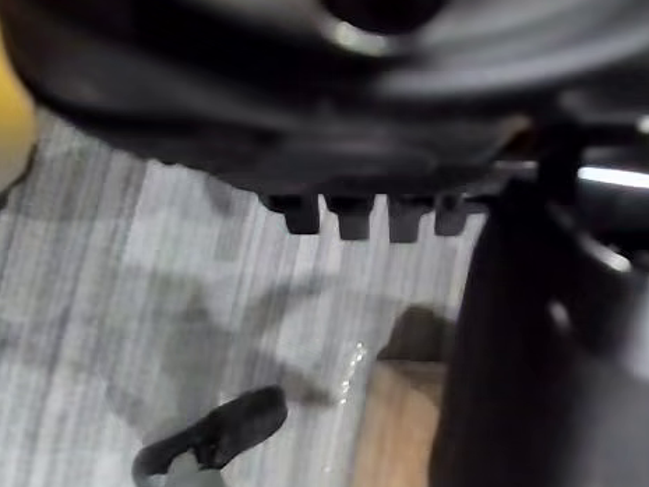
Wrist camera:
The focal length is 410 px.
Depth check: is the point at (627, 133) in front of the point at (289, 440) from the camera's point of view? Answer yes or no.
yes

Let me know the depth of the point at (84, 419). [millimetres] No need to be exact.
610 mm

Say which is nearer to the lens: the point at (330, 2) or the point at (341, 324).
the point at (330, 2)

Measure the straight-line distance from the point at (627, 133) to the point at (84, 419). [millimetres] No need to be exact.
710 mm

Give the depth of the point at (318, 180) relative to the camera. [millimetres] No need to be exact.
79 mm

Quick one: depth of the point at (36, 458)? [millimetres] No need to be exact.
598 mm

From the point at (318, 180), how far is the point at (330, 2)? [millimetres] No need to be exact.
37 mm

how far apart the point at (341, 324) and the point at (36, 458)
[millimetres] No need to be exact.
429 mm

